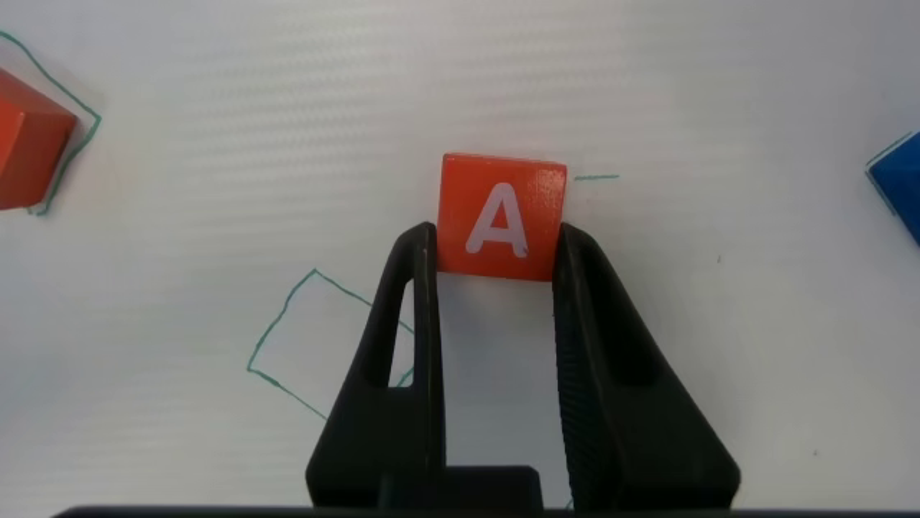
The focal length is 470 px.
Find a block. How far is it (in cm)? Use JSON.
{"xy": [503, 193], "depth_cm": 10.9}
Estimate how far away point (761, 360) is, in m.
0.135
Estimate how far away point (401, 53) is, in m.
0.119
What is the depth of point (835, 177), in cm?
12.3
